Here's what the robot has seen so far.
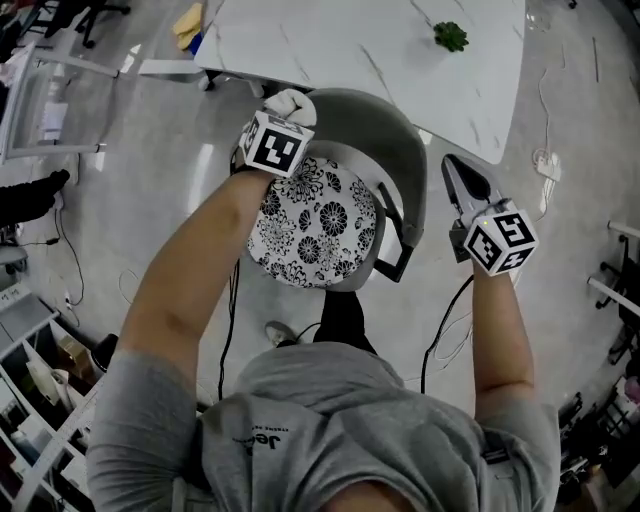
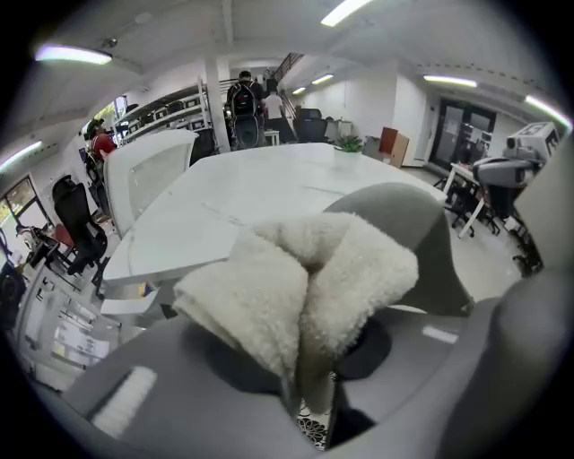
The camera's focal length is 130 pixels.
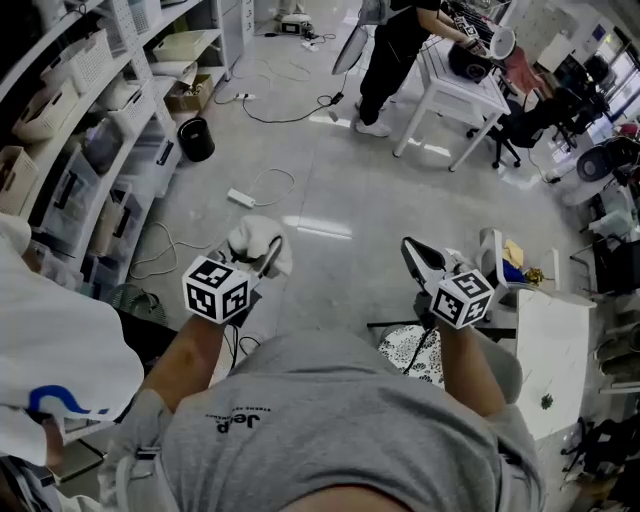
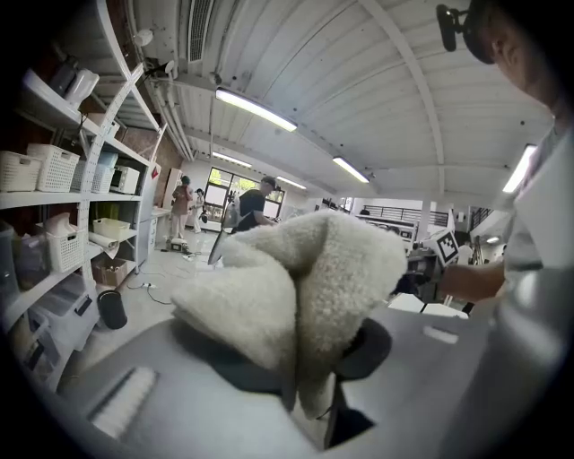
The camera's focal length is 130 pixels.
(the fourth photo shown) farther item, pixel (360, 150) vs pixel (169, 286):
Pixel (360, 150).
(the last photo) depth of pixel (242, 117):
214.1 cm.
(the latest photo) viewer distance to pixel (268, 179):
161.9 cm.
